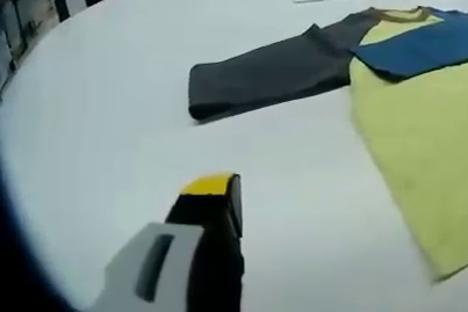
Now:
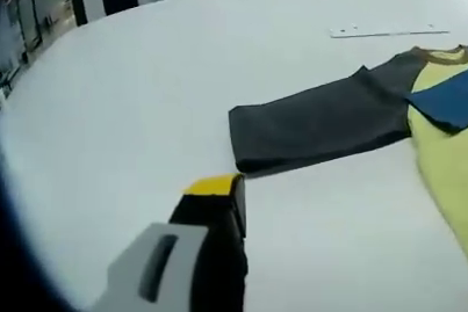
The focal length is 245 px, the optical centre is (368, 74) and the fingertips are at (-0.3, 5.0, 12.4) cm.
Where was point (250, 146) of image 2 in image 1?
[203, 95]
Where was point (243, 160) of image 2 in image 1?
[194, 105]
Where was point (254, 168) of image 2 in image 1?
[206, 114]
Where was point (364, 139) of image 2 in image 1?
[305, 85]
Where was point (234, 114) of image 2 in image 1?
[193, 71]
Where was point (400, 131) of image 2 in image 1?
[339, 77]
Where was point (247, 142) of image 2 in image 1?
[201, 91]
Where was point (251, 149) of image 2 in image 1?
[203, 96]
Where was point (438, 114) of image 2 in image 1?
[380, 64]
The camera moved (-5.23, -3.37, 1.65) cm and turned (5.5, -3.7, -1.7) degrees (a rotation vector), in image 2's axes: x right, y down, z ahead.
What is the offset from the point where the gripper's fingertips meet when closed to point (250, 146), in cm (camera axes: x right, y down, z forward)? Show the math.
Match in image 1: (203, 95)
Lens distortion: too large to triangulate
Estimated depth ≈ 23.6 cm
Right of the camera ≈ -12.8 cm
Down from the camera ≈ 7.9 cm
From the fingertips = (right, down, depth) - fingertips = (-12.8, 7.9, 23.6) - (-0.3, 5.0, 12.4) = (-12.5, 2.9, 11.2) cm
Between the fingers? no
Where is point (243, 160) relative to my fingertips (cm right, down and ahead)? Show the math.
Match in image 1: (194, 105)
Lens distortion: too large to triangulate
Estimated depth ≈ 21.7 cm
Right of the camera ≈ -12.9 cm
Down from the camera ≈ 8.9 cm
From the fingertips = (right, down, depth) - fingertips = (-12.9, 8.9, 21.7) - (-0.3, 5.0, 12.4) = (-12.6, 3.9, 9.3) cm
Between the fingers? no
